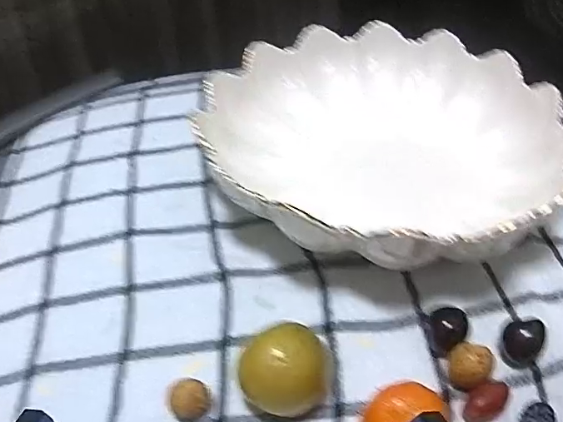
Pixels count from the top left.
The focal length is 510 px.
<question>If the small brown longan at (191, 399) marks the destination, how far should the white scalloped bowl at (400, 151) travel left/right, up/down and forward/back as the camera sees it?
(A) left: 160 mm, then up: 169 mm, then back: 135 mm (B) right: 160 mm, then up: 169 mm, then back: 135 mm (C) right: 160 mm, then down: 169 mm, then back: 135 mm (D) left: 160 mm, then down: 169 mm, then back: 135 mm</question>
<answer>D</answer>
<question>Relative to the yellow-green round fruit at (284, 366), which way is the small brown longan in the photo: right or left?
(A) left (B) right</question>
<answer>A</answer>
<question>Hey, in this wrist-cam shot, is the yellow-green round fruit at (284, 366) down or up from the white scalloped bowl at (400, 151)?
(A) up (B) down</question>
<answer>B</answer>
